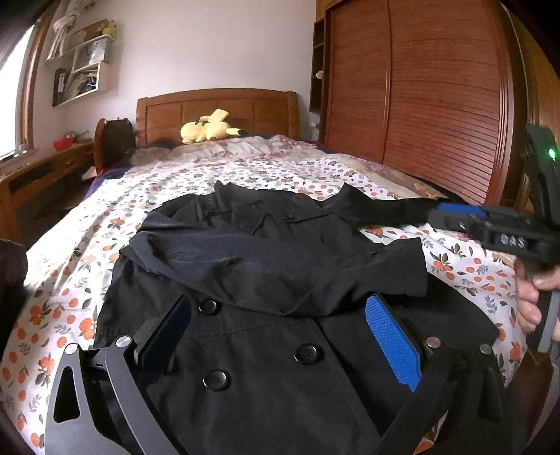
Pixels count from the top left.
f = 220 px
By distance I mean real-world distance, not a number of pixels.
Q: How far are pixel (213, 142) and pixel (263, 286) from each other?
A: Roughly 1.43 meters.
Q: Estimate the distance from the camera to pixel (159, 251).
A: Roughly 0.32 meters.
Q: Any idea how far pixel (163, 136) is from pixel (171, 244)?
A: Roughly 1.61 meters.
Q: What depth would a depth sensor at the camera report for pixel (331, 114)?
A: Roughly 1.49 meters.
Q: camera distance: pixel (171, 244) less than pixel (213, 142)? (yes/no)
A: Yes.
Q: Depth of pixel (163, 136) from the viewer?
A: Roughly 1.48 meters.
